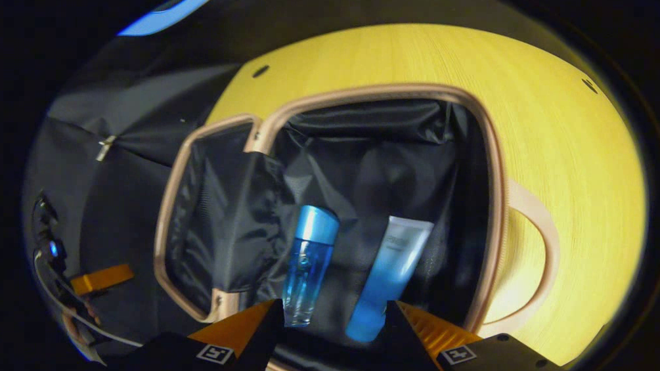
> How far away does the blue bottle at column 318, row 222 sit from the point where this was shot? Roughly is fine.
about 20 cm
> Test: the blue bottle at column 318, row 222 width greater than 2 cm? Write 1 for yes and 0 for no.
1
